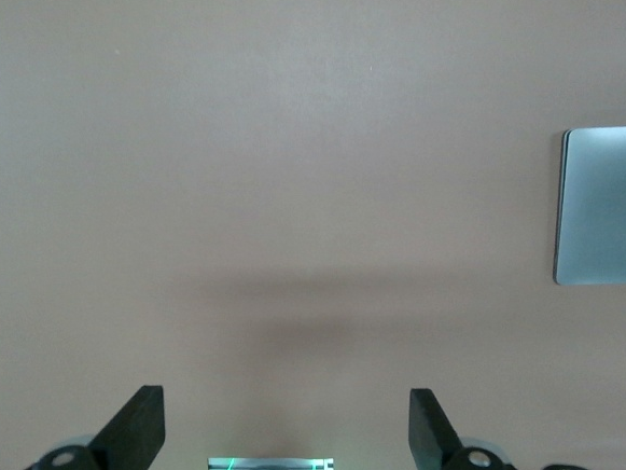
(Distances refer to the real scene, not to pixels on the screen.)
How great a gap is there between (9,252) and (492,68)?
0.705 meters

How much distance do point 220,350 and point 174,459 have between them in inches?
7.87

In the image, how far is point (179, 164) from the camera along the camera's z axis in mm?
561

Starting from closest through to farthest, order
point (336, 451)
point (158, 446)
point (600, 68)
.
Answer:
point (158, 446)
point (600, 68)
point (336, 451)

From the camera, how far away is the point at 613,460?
2.024 feet

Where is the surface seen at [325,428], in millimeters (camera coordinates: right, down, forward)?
(19, 291, 622)

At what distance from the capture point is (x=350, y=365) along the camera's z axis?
0.603 metres

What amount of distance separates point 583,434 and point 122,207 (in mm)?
746

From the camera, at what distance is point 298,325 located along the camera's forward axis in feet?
1.951

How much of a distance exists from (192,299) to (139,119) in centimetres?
25.5

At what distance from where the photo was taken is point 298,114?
1.788 feet

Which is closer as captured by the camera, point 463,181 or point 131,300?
point 463,181

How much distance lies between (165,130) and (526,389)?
24.64 inches

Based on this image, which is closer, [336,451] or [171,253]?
[171,253]

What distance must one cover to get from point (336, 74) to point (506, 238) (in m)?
0.316

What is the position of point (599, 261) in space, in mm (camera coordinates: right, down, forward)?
(391, 36, 562)

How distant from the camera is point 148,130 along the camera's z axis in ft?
1.819

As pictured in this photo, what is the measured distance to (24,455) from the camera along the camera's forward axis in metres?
0.646

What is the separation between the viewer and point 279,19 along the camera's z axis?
0.526 m

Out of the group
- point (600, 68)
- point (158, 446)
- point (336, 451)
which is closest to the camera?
point (158, 446)

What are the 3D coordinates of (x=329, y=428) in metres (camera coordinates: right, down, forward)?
(0.024, 0.291, 0.622)

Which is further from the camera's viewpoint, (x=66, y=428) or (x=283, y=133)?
(x=66, y=428)

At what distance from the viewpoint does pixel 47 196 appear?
57.4cm
